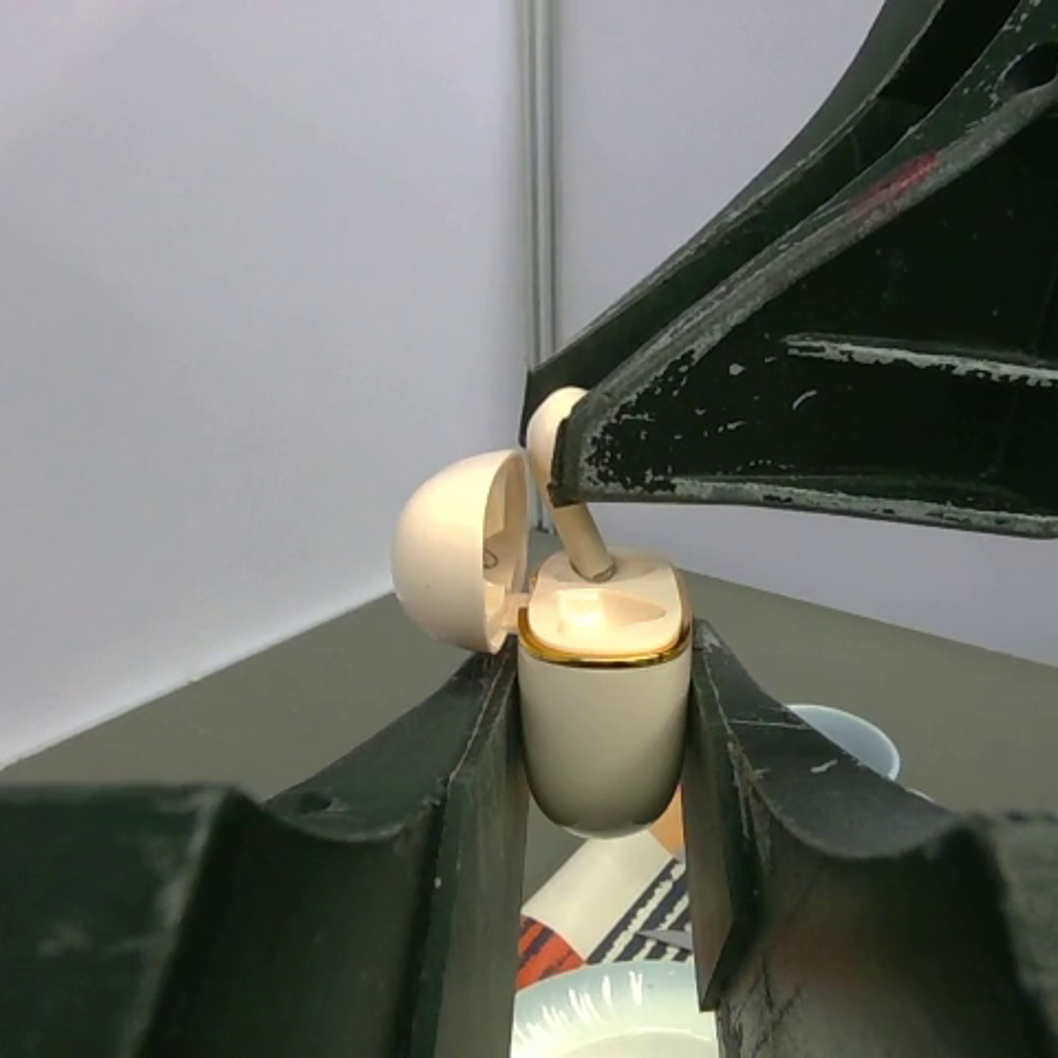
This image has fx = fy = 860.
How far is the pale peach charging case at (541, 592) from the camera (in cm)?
12.6
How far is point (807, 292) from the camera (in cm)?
12.0
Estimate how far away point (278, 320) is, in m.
0.750
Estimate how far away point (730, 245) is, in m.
0.136
